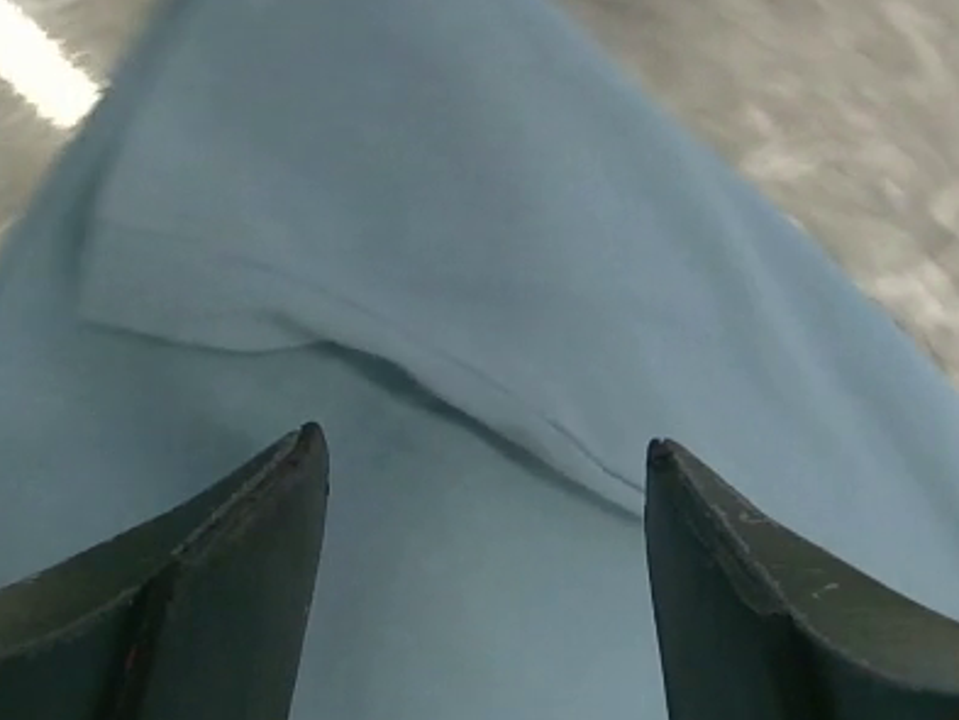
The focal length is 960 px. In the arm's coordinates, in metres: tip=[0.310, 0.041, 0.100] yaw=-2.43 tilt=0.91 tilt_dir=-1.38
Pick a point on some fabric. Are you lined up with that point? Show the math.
Fabric: at (364, 201)
Going straight down, the gripper lands at: (295, 375)
Gap right in the image ≈ 0.017 m
Gap up in the image ≈ 0.041 m
Image right, in the arm's axes = (cos(yaw), sin(yaw)) = (cos(-2.43), sin(-2.43)) = (-0.757, -0.653)
Image up, in the arm's axes = (-sin(yaw), cos(yaw)) = (0.653, -0.757)
Move = gap right · image right + gap up · image up = 0.017 · (-0.757, -0.653) + 0.041 · (0.653, -0.757) = (0.014, -0.042) m
Goal = tip + move = (0.310, 0.041) + (0.014, -0.042) = (0.324, -0.001) m
Distance to move = √(0.014² + (-0.042)²) = 0.044 m
Lined up (within 0.02 m)? 0.044 ≥ 0.02, so no
